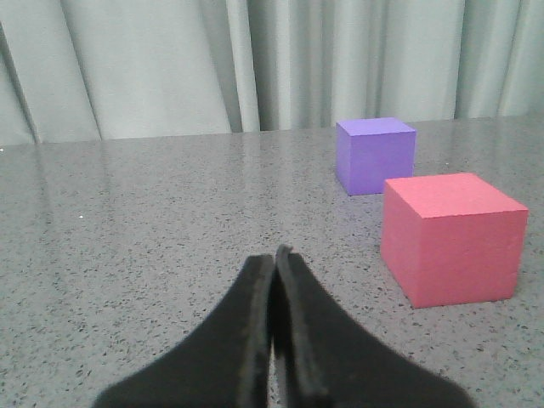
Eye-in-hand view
Prompt: Give your best guess for how wide the purple cube near <375, 148> is. Use mm. Return JSON.
Response: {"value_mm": 74}

Prompt: Which one is farther, camera-wise: the purple cube near <375, 148> or the pink-red cube near <454, 231>? Return JSON.
Response: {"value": "purple cube"}

Prompt: What's the grasp width for the pink-red cube near <454, 231>? Use mm. Return JSON.
Response: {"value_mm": 83}

